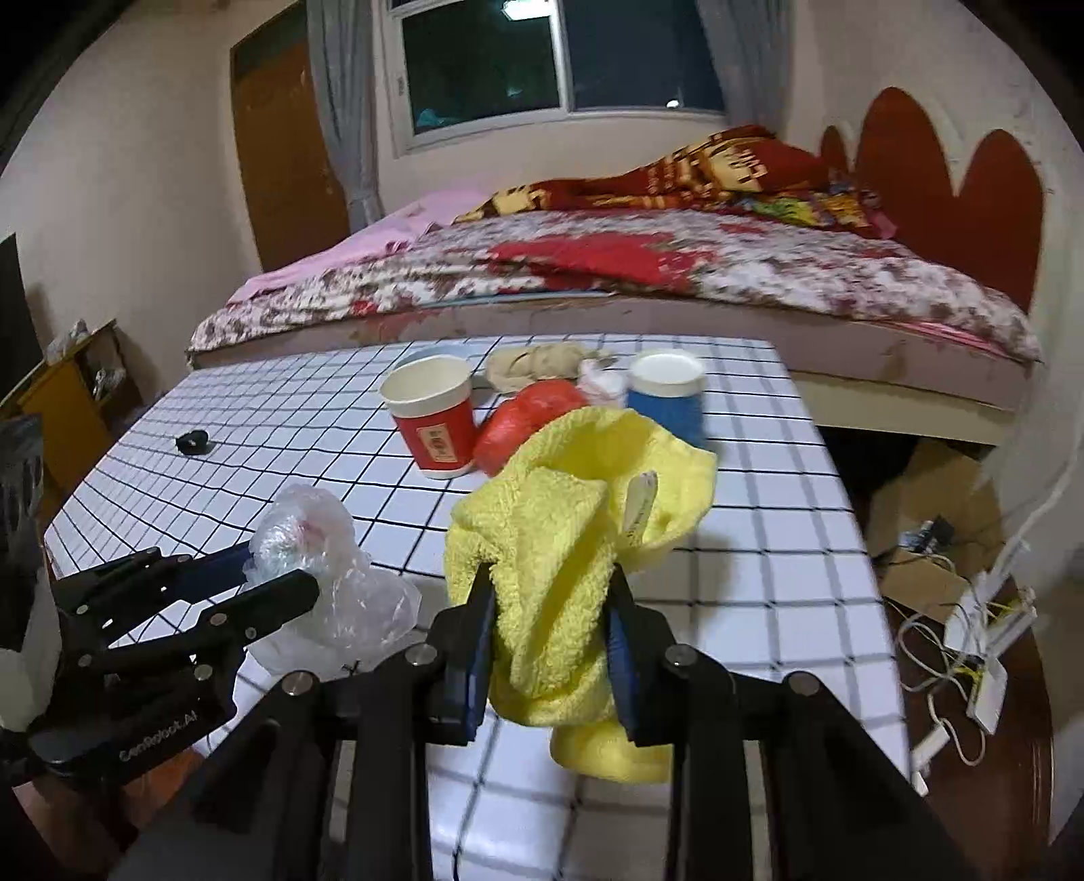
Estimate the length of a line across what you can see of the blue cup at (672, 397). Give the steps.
True size ≈ 4.6 cm
Edge pixels: (627, 397), (701, 398)
Apparent size = sqrt((701 - 627)^2 + (398 - 397)^2) = 74 px
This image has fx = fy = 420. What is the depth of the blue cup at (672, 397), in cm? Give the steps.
Distance from the camera = focal length * true size / apparent size = 420 * 4.6 / 74 = 26.1 cm
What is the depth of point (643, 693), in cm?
6.8
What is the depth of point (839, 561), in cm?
21.0
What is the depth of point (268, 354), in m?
0.68
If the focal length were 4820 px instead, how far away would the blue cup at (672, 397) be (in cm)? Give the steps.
Distance from the camera = focal length * true size / apparent size = 4820 * 4.6 / 74 = 299.6 cm
